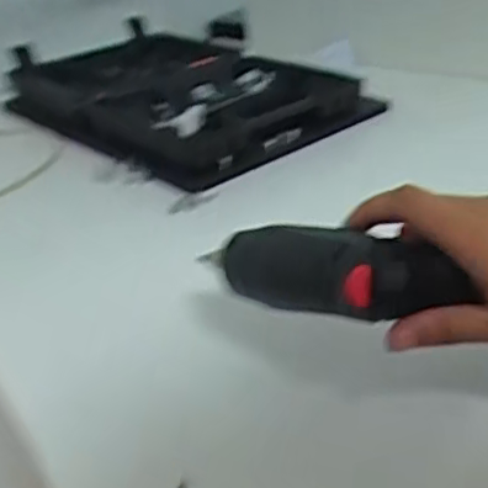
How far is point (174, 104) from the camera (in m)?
0.716
